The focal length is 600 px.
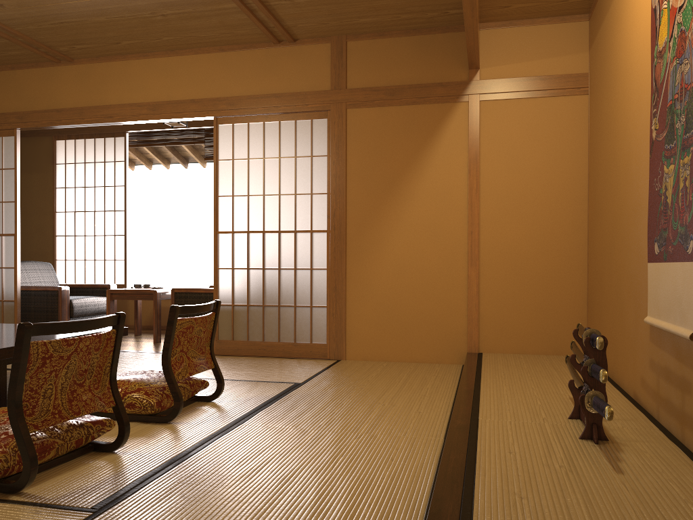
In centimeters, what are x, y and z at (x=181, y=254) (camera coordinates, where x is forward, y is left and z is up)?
(1350, 372, 38)

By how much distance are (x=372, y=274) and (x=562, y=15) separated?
229 centimetres

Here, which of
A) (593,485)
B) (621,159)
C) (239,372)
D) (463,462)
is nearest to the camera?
(593,485)

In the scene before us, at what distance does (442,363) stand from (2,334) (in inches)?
113

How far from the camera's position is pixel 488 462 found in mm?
1943

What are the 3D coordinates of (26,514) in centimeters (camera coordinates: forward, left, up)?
(175, 94, -71)

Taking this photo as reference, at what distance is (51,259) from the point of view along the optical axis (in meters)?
7.20

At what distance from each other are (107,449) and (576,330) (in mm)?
1935

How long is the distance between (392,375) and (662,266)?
2.01m

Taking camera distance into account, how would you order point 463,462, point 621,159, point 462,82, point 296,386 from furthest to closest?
1. point 462,82
2. point 296,386
3. point 621,159
4. point 463,462

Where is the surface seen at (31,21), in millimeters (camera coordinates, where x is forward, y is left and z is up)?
(4363, 2291, 1822)

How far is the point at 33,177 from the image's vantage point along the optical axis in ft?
23.8

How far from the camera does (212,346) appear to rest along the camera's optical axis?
3.20m

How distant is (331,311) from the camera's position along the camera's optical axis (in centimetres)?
465

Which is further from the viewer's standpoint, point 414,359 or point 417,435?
point 414,359

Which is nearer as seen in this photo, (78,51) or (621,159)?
(621,159)

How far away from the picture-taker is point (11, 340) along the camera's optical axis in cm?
294

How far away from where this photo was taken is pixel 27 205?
7.27m

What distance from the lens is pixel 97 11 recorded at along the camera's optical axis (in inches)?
165

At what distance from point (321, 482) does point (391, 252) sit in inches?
107

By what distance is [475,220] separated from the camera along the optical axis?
4.40 m

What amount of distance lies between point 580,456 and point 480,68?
3.18 meters

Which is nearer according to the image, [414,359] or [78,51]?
[414,359]
